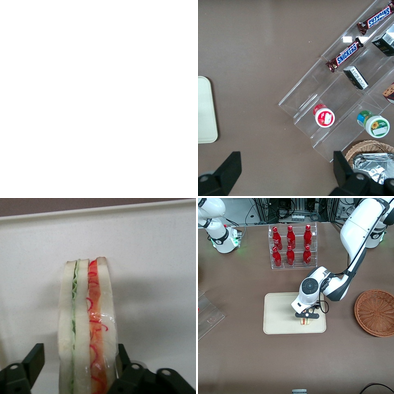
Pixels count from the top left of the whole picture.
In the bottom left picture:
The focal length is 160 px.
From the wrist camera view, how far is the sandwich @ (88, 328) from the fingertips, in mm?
47
